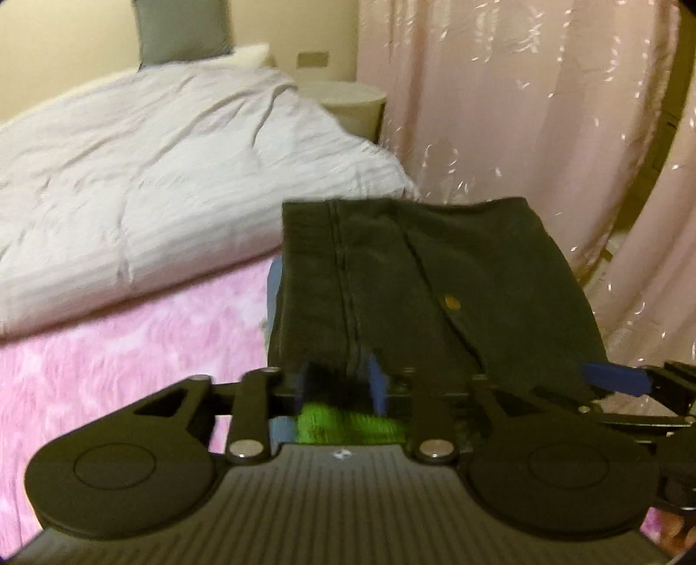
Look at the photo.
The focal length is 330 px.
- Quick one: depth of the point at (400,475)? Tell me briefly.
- Measured from the camera, the point at (400,475) is 54 mm away.
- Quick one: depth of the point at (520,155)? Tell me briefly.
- Measured from the camera, the point at (520,155) is 824 mm away.
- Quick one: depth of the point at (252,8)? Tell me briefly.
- Measured from the camera, the point at (252,8) is 1042 mm away.
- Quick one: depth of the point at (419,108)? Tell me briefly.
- Measured from the camera, the point at (419,108) is 1162 mm away.
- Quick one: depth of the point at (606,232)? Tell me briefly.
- Measured from the camera, the point at (606,232) is 665 mm away.
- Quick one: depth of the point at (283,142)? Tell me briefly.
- Measured from the camera, the point at (283,142) is 597 mm away.
